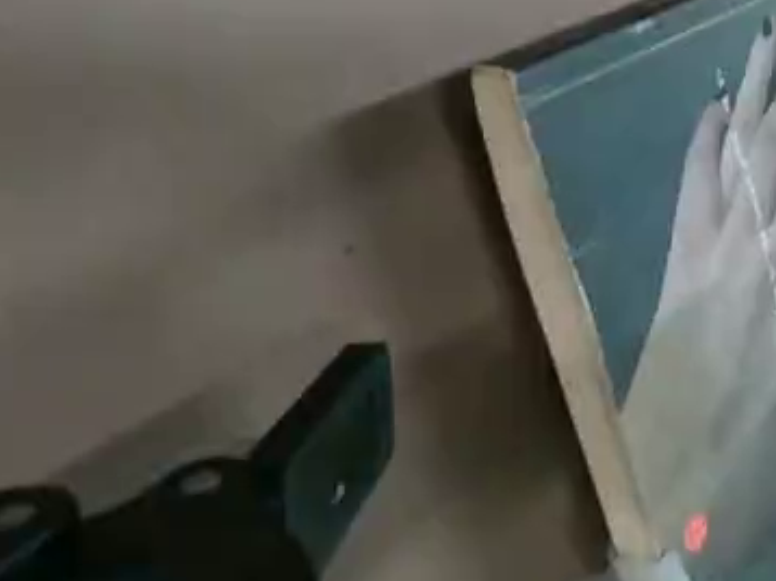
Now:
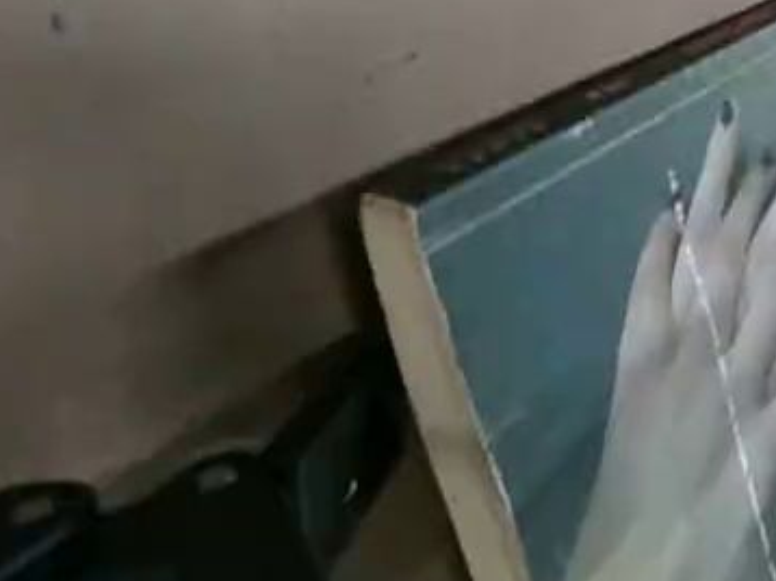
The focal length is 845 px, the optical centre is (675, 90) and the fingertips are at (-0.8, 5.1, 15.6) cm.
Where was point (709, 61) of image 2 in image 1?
out of view
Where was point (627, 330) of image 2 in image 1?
[682, 194]
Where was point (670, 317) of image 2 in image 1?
[719, 190]
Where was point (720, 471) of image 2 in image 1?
[763, 324]
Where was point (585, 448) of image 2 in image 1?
[649, 282]
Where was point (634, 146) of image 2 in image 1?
[687, 44]
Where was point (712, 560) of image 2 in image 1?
[756, 398]
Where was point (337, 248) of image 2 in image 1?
[450, 119]
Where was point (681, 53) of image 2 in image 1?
out of view
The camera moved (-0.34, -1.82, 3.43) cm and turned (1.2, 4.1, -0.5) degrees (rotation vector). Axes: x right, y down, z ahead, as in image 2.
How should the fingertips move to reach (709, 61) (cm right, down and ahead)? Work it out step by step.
Same point in image 1: out of view, so can't triangulate
Depth ≈ 19.7 cm
Right of the camera = (x − centre x) × depth ÷ focal length = (709 − 675) × 19.7 ÷ 845 = 0.8 cm
Down from the camera = (y − centre y) × depth ÷ focal length = (61 − 90) × 19.7 ÷ 845 = -0.7 cm
Offset = (right, down, depth) − fingertips = (0.8, -0.7, 19.7) − (-0.8, 5.1, 15.6) = (1.6, -5.8, 4.1) cm
Between the fingers? no
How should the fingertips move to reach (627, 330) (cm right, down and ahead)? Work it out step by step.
Same point in image 1: (682, 194)
Lens distortion: small
Without the rotation = (682, 194) rotated by (-1.2, -4.1, 0.5) degrees = (620, 212)
Parallax in y = 212 − 330 = -118 px
Pixels from centre = 212 − 90 = 122 px
Depth = (focal length × move down − pixels from centre × move ahead) ÷ parallax = (845 × (-1.82) − 122 × 3.43) ÷ (-118) = (-1537.9 − 418.46) ÷ (-118) = -1956.36 ÷ (-118) = 16.6 cm
Right of the camera = (x − centre x) × depth ÷ focal length = (627 − 675) × 16.6 ÷ 845 = -0.9 cm
Down from the camera = (y − centre y) × depth ÷ focal length = (330 − 90) × 16.6 ÷ 845 = 4.7 cm
Offset = (right, down, depth) − fingertips = (-0.9, 4.7, 16.6) − (-0.8, 5.1, 15.6) = (-0.1, -0.4, 1.0) cm
Between the fingers? maybe
